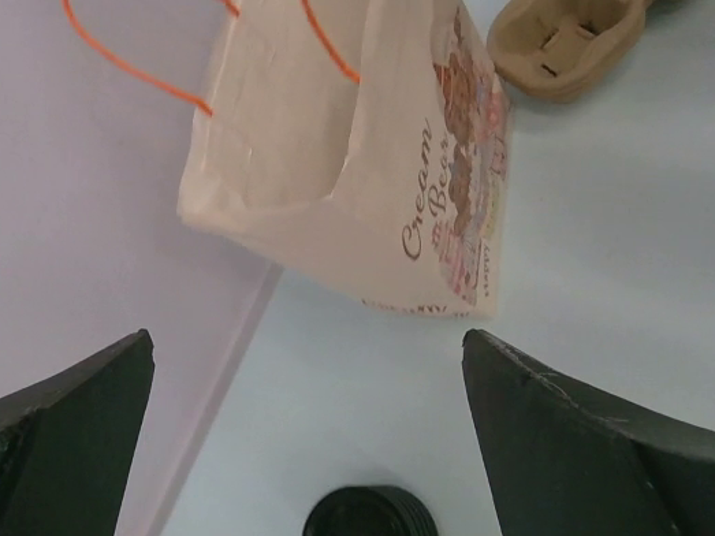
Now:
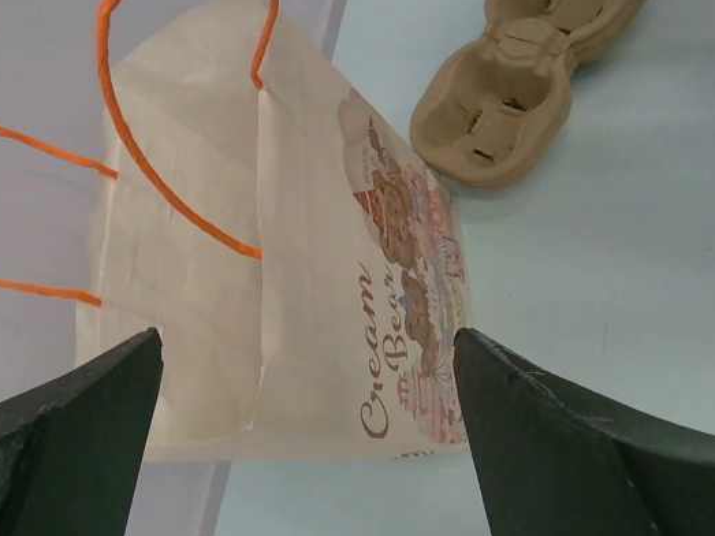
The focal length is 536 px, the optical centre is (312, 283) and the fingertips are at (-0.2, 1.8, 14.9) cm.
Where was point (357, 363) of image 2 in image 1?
[408, 192]
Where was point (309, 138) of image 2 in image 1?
[409, 4]
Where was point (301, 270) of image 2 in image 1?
[384, 102]
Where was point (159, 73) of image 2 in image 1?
out of view
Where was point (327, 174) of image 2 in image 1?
[416, 38]
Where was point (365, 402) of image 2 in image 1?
[407, 225]
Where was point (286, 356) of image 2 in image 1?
[362, 159]
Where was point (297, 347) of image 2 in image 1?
[371, 156]
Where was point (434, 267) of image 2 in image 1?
[481, 156]
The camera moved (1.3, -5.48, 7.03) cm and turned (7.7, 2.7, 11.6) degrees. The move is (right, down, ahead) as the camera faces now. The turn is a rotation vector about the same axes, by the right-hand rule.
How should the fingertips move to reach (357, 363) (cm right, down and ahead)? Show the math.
In image 1: (408, 192)
Lens distortion: small
Corrected for the turn = (408, 192) rotated by (-7.7, -2.7, -11.6) degrees = (368, 250)
Shift in y = 250 - 363 = -113 px
Pixels from centre = 250 - 283 = -33 px
Depth = (focal length * move down - pixels from centre * move ahead) / shift = (536 * (-5.48) - (-33) * 7.03) / (-113) = (-2937.28 - (-231.99)) / (-113) = -2705.29 / (-113) = 23.9 cm
Right of the camera = (x - centre x) * depth / focal length = (357 - 312) * 23.9 / 536 = 2.0 cm
Down from the camera = (y - centre y) * depth / focal length = (363 - 283) * 23.9 / 536 = 3.6 cm
Offset = (right, down, depth) - fingertips = (2.0, 3.6, 23.9) - (-0.2, 1.8, 14.9) = (2.2, 1.8, 9.0) cm
Is that point where the fingertips would close? no
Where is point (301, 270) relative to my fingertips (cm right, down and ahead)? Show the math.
In image 1: (384, 102)
Lens distortion: small
Corrected for the turn = (384, 102) rotated by (-7.7, -2.7, -11.6) degrees = (327, 172)
Shift in y = 172 - 270 = -98 px
Pixels from centre = 172 - 283 = -111 px
Depth = (focal length * move down - pixels from centre * move ahead) / shift = (536 * (-5.48) - (-111) * 7.03) / (-98) = (-2937.28 - (-780.33)) / (-98) = -2156.95 / (-98) = 22.0 cm
Right of the camera = (x - centre x) * depth / focal length = (301 - 312) * 22.0 / 536 = -0.5 cm
Down from the camera = (y - centre y) * depth / focal length = (270 - 283) * 22.0 / 536 = -0.5 cm
Offset = (right, down, depth) - fingertips = (-0.5, -0.5, 22.0) - (-0.2, 1.8, 14.9) = (-0.3, -2.3, 7.1) cm
Is that point where the fingertips would close? no
